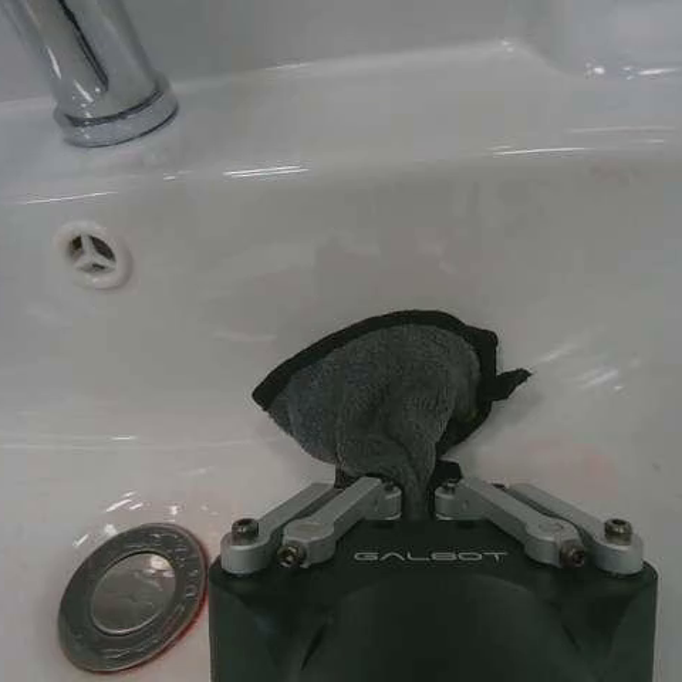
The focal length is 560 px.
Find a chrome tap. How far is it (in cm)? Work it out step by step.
Position in the image: (94, 73)
Endpoints: (46, 80), (137, 35)
Apparent size = √((137 − 46)² + (80 − 35)²) = 102 px
Real size ≈ 4.2 cm
Depth = focal length × real size / apparent size = 560 × 4.2 / 102 = 23.1 cm
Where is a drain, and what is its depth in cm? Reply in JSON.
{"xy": [132, 594], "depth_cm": 21.6}
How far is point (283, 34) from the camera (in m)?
0.24
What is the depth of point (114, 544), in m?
0.23
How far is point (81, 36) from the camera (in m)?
0.21
